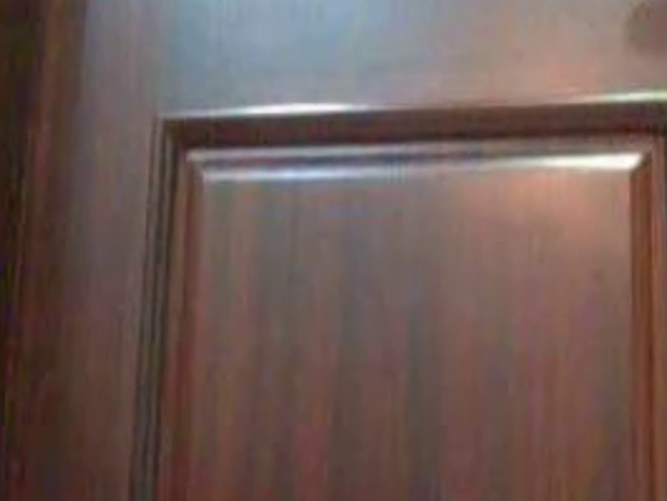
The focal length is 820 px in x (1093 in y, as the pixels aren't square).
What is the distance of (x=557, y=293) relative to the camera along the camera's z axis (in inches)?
24.23

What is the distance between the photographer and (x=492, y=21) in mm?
682

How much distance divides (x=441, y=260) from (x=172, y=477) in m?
0.250

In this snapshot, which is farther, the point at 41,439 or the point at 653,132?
the point at 41,439

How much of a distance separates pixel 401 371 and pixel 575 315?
0.454ft

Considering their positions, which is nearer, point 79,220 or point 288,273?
point 288,273

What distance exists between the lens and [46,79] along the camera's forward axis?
2.483 ft

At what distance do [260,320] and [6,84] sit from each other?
25.7 cm

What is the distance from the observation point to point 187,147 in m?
0.715

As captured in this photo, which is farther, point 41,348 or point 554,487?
point 41,348

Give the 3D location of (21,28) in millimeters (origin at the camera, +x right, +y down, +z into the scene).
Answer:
(-258, -137, 736)

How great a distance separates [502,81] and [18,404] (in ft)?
1.453

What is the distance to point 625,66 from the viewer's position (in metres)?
0.646

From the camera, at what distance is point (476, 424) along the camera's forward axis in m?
0.606

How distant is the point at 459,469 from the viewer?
0.601 metres

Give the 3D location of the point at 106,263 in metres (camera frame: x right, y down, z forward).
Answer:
(-0.185, 0.010, 0.704)

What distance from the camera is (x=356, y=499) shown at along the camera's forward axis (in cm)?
61.3

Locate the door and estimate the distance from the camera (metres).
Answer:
[409,409], 0.621 metres
